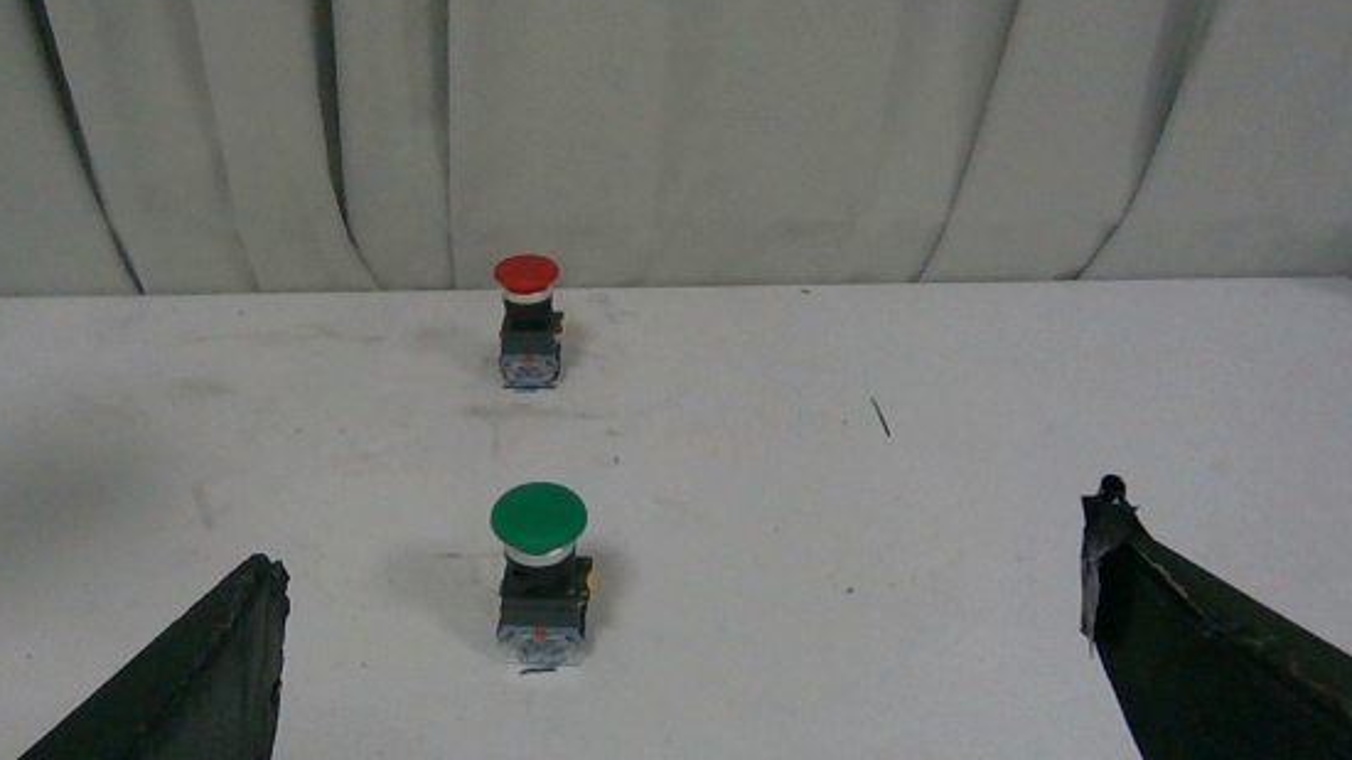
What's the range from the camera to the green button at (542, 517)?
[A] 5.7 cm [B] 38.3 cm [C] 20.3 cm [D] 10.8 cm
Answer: [B] 38.3 cm
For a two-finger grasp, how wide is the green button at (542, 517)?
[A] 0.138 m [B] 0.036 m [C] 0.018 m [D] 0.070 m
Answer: [B] 0.036 m
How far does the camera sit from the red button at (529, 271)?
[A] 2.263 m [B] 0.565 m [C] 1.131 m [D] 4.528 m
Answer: [B] 0.565 m
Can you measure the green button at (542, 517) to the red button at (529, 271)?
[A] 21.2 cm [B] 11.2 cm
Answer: [A] 21.2 cm
